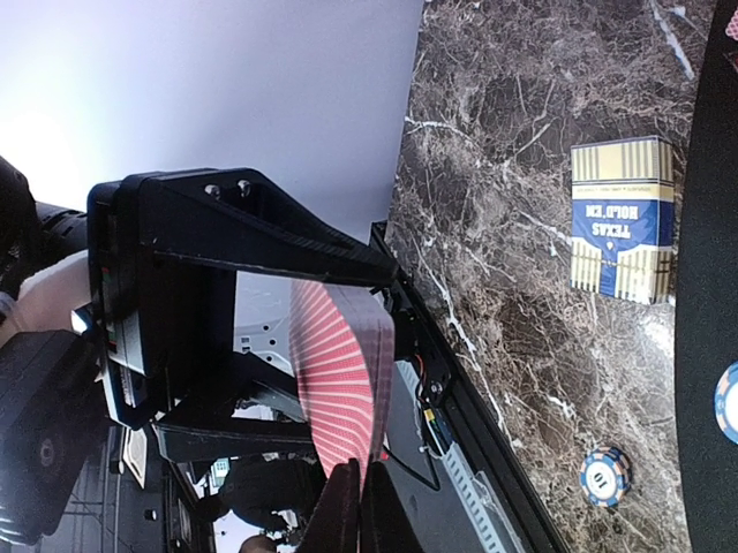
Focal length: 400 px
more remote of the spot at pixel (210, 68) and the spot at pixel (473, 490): The spot at pixel (210, 68)
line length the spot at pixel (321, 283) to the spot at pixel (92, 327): 87 mm
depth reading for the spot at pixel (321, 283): 116 mm
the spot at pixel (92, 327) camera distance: 120 mm
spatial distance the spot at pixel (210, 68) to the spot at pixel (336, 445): 486 mm
